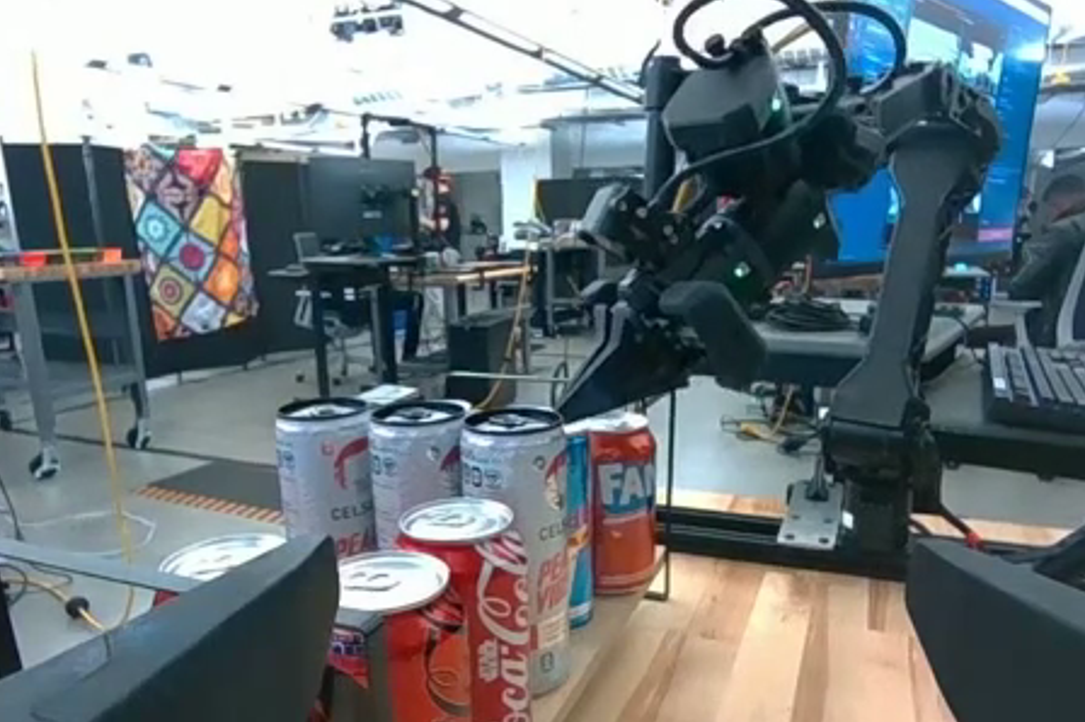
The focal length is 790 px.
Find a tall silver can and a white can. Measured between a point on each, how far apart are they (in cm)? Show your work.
Tall silver can: pixel (512, 437), depth ≈ 40.4 cm
White can: pixel (415, 427), depth ≈ 42.5 cm
Gap across the image ≈ 5.4 cm
Depth gap = 42.5 - 40.4 = 2.1 cm
Straight-line distance = √(gap across the image² + depth gap²) = √(5.4² + 2.1²) = 5.8 cm
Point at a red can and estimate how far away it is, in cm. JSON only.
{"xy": [458, 531], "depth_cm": 36.0}
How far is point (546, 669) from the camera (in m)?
0.439
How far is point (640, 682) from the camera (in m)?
0.536
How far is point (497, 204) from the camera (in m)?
5.597
